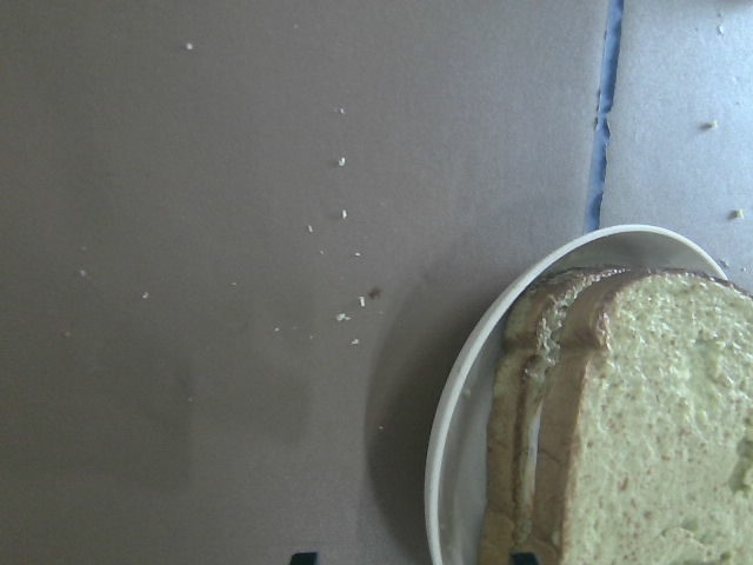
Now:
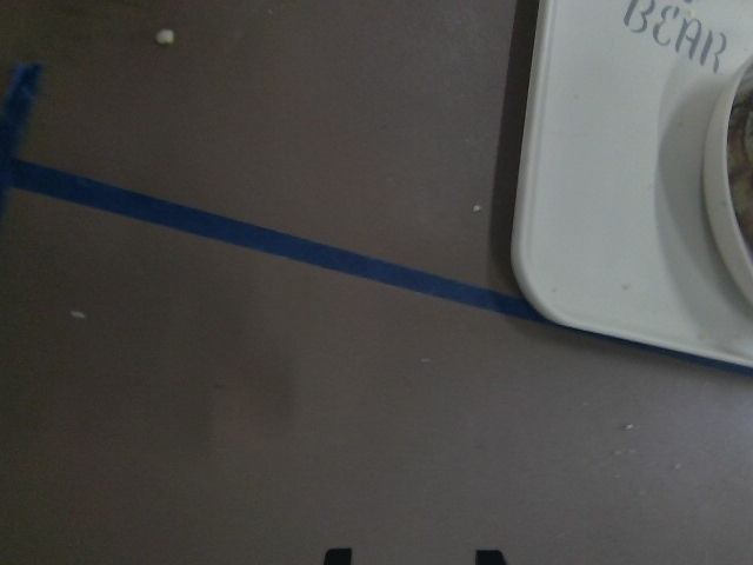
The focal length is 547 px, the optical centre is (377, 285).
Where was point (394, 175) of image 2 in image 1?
out of view
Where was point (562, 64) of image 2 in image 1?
out of view
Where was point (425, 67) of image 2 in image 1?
out of view
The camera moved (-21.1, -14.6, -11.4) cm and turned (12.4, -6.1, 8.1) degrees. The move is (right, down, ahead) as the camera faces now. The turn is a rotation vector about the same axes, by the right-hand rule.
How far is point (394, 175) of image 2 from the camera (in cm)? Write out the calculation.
In image 1: out of view, so can't triangulate
Depth ≈ 26.5 cm
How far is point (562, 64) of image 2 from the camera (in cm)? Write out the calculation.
In image 1: out of view, so can't triangulate
Depth ≈ 29.7 cm
